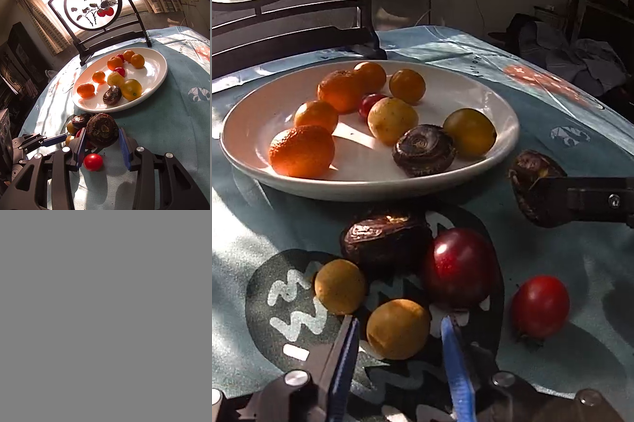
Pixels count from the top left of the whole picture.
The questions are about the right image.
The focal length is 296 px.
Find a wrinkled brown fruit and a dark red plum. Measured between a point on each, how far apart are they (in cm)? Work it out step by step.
Wrinkled brown fruit: at (386, 241), depth ≈ 13.6 cm
Dark red plum: at (461, 266), depth ≈ 12.9 cm
Gap in the image plane ≈ 3.5 cm
Depth gap = 13.6 − 12.9 = 0.7 cm
Distance = √(gap in the image plane² + depth gap²) = √(3.5² + 0.7²) = 3.6 cm
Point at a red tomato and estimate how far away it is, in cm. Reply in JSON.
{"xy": [539, 305], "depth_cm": 12.4}
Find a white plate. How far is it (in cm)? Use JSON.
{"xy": [370, 190], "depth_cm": 15.1}
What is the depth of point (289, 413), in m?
0.064
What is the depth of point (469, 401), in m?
0.072
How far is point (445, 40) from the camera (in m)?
0.496
